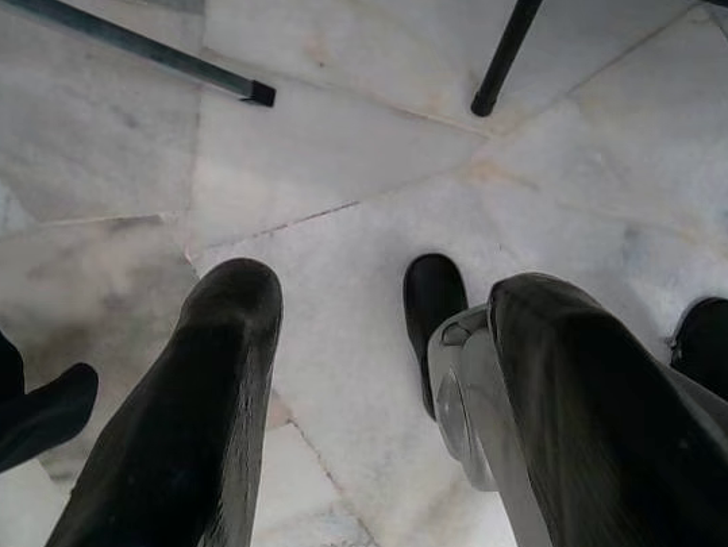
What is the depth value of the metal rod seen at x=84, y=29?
Roughly 44.6 centimeters.

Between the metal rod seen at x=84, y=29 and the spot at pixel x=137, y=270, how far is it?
Roughly 29.3 centimeters.

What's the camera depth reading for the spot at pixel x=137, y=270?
Roughly 65.4 centimeters.

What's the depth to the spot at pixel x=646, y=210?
Roughly 62.1 centimeters.

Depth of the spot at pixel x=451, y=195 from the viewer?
Roughly 62.9 centimeters.

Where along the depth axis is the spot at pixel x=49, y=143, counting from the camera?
Roughly 65.1 centimeters.

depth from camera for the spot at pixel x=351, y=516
Roughly 64.8 centimeters.

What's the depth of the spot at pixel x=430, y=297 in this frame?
Roughly 61.4 centimeters.

